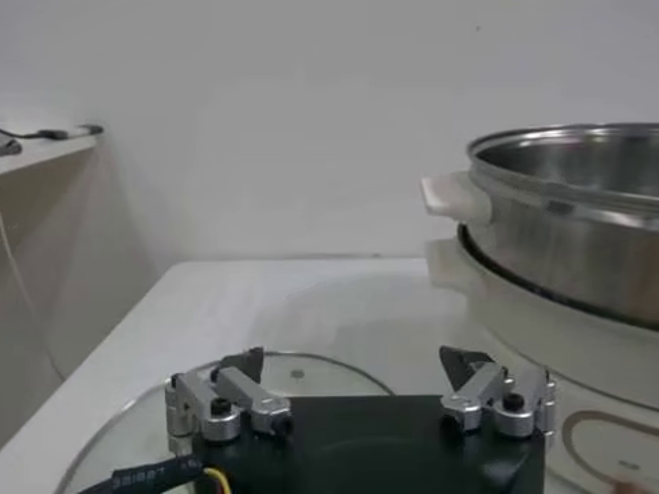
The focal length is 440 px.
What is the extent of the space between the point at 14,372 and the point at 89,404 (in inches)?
22.77

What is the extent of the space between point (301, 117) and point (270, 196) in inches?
5.07

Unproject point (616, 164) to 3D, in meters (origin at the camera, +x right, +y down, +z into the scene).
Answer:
(0.276, -0.079, 0.420)

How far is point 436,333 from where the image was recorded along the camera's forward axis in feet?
1.644

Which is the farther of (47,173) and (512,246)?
(47,173)

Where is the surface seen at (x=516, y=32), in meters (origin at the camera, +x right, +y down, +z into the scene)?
(0.243, -0.278, 0.571)

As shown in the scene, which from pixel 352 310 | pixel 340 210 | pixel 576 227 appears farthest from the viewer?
pixel 340 210

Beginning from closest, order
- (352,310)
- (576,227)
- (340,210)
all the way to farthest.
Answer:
(576,227) < (352,310) < (340,210)

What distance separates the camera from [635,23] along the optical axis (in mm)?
555

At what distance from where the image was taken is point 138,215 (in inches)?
27.86

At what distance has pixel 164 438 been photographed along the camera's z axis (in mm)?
369

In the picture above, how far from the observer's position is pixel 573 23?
0.560 metres

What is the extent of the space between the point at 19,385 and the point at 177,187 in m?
0.546

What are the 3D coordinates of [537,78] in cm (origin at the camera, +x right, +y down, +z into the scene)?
(28.0, -22.6, 58.9)

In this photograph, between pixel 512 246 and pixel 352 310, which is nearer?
pixel 512 246

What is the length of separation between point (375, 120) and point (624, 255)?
449 millimetres

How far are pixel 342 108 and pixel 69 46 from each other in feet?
1.297

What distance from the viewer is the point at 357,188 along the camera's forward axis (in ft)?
2.194

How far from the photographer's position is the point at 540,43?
573 mm

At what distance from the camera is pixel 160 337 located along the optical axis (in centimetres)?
51.7

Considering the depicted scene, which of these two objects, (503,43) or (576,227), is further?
(503,43)

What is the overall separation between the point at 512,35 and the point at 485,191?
0.378m

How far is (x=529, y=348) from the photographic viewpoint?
0.288 m
